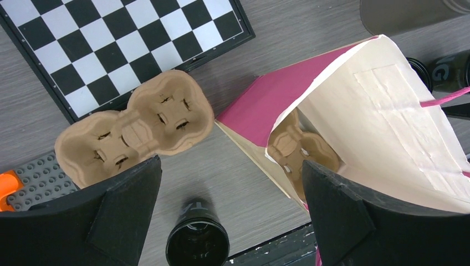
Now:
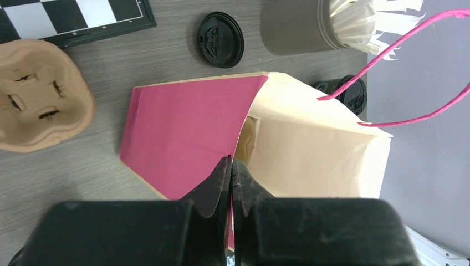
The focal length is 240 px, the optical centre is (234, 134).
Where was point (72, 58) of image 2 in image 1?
[194, 79]
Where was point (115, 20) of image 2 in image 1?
[222, 41]
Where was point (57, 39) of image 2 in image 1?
[183, 66]
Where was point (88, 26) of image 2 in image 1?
[203, 51]
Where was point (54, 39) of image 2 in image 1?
[181, 66]
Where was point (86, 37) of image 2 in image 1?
[202, 59]
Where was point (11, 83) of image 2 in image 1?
[159, 105]
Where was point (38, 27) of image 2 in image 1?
[171, 60]
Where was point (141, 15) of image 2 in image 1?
[242, 31]
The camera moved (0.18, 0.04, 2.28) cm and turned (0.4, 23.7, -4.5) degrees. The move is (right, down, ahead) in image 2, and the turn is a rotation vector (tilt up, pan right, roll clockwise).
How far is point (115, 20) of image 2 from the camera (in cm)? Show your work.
In image 1: (222, 41)
Lens distortion: small
With the camera's turn undone = (222, 41) rotated by (-0.4, -23.7, 4.5) degrees = (123, 28)
Parallax in x = 123 - 115 = 8 px, too small to triangulate
Depth ≈ 31.7 cm
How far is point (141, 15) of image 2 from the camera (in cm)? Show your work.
In image 1: (242, 31)
Lens distortion: small
With the camera's turn undone = (242, 31) rotated by (-0.4, -23.7, 4.5) degrees = (147, 23)
Parallax in y = 23 - 15 = 8 px, too small to triangulate
Depth ≈ 33.2 cm
